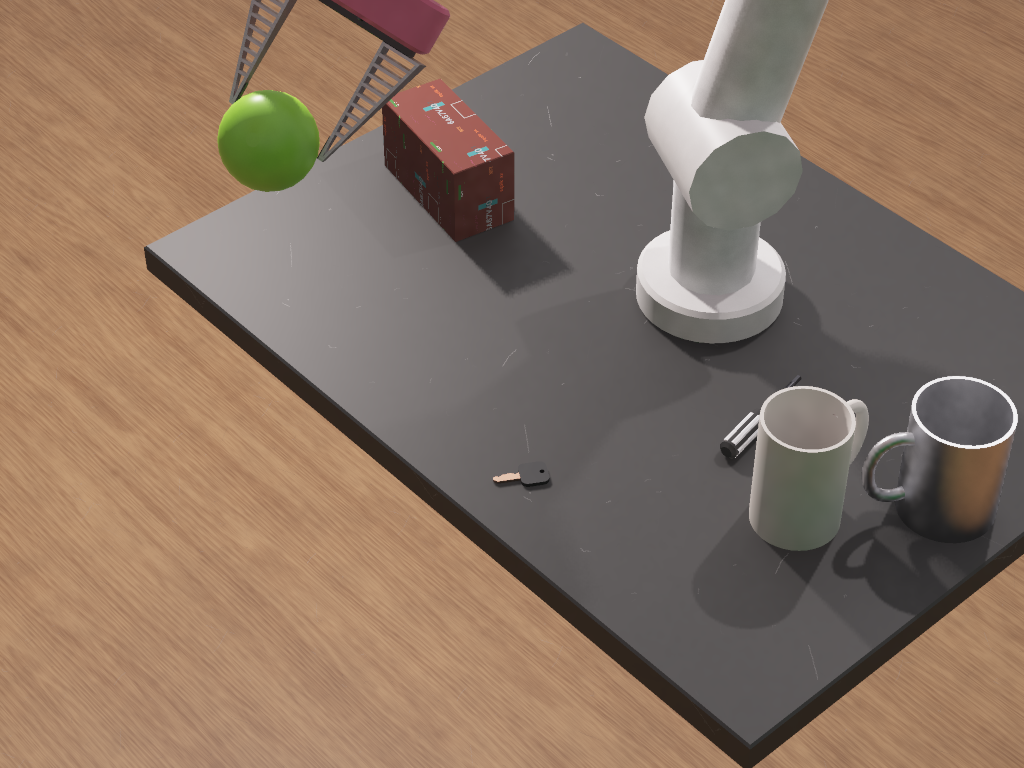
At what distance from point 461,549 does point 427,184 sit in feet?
3.382

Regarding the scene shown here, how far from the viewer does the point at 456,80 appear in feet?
12.067

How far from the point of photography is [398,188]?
78.13 inches

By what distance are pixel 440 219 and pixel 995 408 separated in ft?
1.811

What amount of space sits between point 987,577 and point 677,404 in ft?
0.953

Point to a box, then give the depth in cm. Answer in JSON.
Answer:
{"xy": [448, 160], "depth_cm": 188.7}

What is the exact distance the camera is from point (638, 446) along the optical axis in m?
1.737

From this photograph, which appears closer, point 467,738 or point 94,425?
point 467,738

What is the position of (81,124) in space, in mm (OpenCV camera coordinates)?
(-722, -435, 3583)

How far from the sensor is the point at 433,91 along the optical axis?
196.3cm

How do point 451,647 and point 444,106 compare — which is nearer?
point 444,106

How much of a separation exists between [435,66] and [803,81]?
25.04 inches

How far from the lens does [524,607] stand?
280.8cm

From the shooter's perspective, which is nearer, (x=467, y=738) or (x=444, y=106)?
(x=444, y=106)

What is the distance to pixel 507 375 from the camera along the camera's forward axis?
179.9 cm

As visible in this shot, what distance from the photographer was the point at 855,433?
1.675 metres

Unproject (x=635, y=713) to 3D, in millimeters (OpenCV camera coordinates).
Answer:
(155, 413, 2680)

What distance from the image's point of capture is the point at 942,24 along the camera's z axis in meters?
3.807
